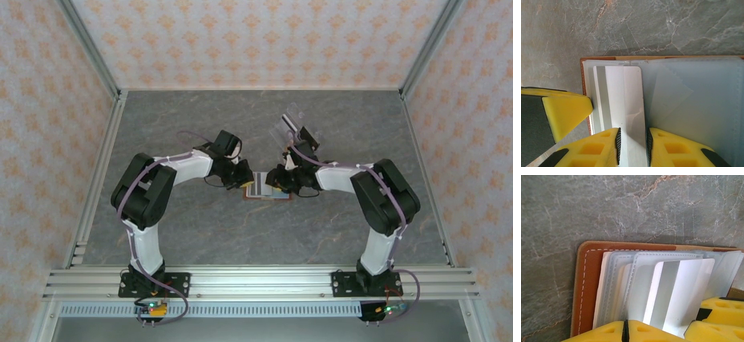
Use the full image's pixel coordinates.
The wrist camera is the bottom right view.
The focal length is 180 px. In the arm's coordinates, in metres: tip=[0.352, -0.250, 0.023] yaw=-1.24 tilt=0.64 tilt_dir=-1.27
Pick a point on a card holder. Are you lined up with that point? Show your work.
Card holder: at (584, 289)
Where the gripper would land, going straight down: (613, 316)
Gap right in the image ≈ -0.015 m
Gap up in the image ≈ 0.026 m
Image right, in the arm's axes = (cos(yaw), sin(yaw)) = (cos(-1.24), sin(-1.24)) = (0.325, -0.946)
Image up, in the arm's axes = (-sin(yaw), cos(yaw)) = (0.946, 0.325)
Move = gap right × image right + gap up × image up = -0.015 × (0.325, -0.946) + 0.026 × (0.946, 0.325) = (0.020, 0.023) m
Goal = tip + move = (0.352, -0.250) + (0.020, 0.023) = (0.372, -0.227) m
Length of the move = √(0.020² + 0.023²) = 0.030 m
Lined up (within 0.02 m)? 0.030 ≥ 0.02, so no
